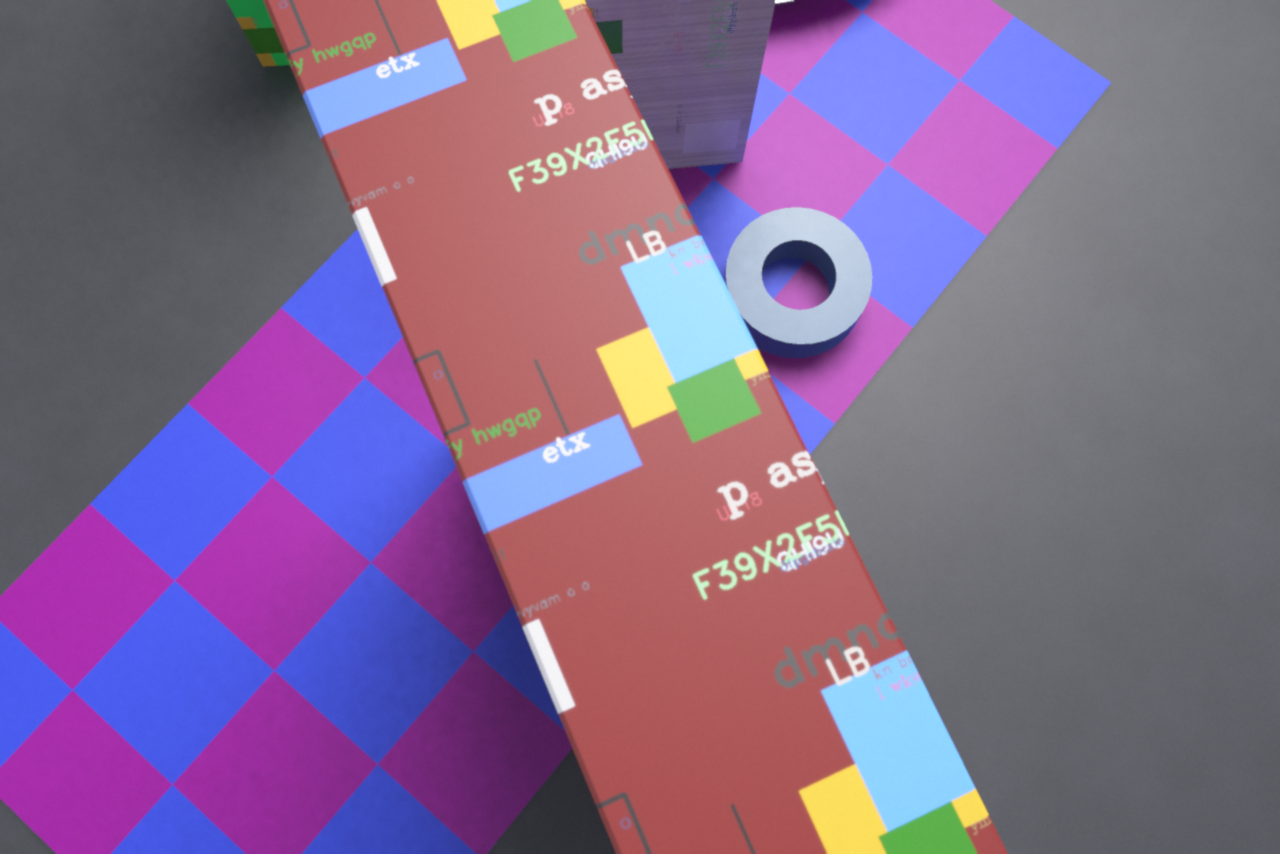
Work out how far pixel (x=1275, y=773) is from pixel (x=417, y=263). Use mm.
422 mm
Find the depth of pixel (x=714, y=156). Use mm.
501 mm
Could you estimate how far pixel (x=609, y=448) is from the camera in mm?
177 mm
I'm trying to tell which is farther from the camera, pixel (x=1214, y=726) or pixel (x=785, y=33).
pixel (x=785, y=33)
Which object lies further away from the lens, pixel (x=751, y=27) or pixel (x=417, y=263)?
pixel (x=751, y=27)
